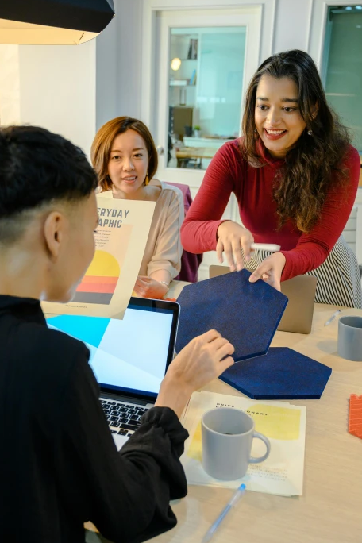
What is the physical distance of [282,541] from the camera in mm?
750

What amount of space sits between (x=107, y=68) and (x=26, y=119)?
77 centimetres

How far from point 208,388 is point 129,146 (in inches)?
46.4

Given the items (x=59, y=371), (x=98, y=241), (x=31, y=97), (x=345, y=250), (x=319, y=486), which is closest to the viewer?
(x=59, y=371)

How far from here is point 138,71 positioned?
14.1 feet

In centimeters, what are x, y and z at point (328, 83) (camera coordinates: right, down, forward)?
(111, -142, 395)

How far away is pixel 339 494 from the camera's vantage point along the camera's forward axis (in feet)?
2.80

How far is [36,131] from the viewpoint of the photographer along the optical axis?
0.73 m

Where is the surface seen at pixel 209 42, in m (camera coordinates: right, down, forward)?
(0.23, -1.83, 4.17)

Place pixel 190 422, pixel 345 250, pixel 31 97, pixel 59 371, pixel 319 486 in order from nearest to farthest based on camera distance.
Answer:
1. pixel 59 371
2. pixel 319 486
3. pixel 190 422
4. pixel 345 250
5. pixel 31 97

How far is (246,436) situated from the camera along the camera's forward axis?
843 millimetres

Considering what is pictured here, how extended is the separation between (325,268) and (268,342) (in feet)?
2.18

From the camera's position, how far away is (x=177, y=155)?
4496 millimetres

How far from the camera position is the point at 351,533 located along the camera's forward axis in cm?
77

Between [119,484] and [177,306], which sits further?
[177,306]

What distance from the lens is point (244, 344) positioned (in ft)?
4.06

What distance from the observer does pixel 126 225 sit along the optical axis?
1301 mm

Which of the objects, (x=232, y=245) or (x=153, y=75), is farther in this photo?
(x=153, y=75)

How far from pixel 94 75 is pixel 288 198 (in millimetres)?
2817

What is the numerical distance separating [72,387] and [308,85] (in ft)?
4.13

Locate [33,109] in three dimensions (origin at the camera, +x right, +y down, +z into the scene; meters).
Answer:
(-1.16, -1.27, 4.07)

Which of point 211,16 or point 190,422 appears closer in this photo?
point 190,422

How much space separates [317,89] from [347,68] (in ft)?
8.64
